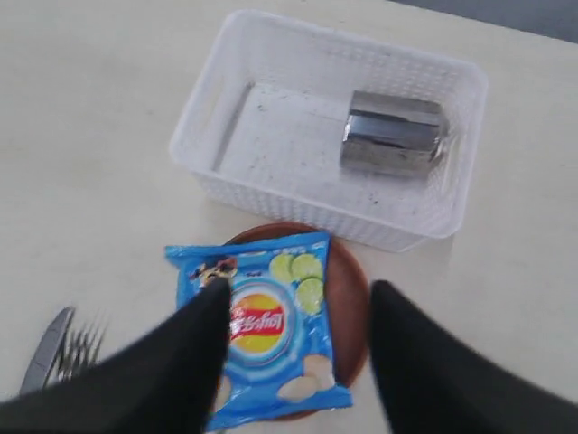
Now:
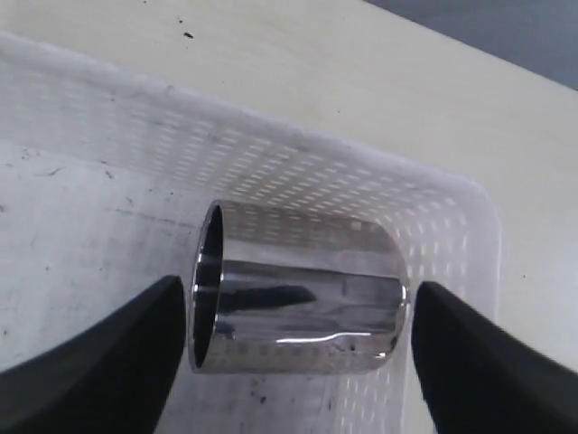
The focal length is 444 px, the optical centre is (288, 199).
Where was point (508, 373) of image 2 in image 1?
on the gripper
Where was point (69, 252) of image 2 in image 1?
[289, 128]
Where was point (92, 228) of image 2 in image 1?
[299, 119]
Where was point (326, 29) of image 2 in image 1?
[420, 30]
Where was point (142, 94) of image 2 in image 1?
[324, 39]
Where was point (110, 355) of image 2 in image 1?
on the gripper
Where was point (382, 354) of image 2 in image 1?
[429, 155]
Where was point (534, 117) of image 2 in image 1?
[574, 72]
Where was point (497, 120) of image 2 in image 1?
[542, 74]
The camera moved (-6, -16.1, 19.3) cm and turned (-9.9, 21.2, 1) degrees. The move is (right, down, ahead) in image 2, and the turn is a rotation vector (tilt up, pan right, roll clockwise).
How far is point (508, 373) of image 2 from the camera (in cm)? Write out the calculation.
Same point in image 1: it moves with the camera, so can't triangulate
Depth by eye ≈ 7.4 cm
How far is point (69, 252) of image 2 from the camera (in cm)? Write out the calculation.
Same point in image 1: (289, 128)
Lens distortion: small
Corrected for the turn = (289, 128) rotated by (9.9, -21.2, -1) degrees = (110, 38)
Shift in y = 38 - 252 = -214 px
Pixels from centre = 38 - 199 = -161 px
Depth = (focal length * move down - pixels from centre * move ahead) / shift = (444 * (-16.1) - (-161) * 19.3) / (-214) = (-7148.4 - (-3107.3)) / (-214) = -4041.1 / (-214) = 18.9 cm
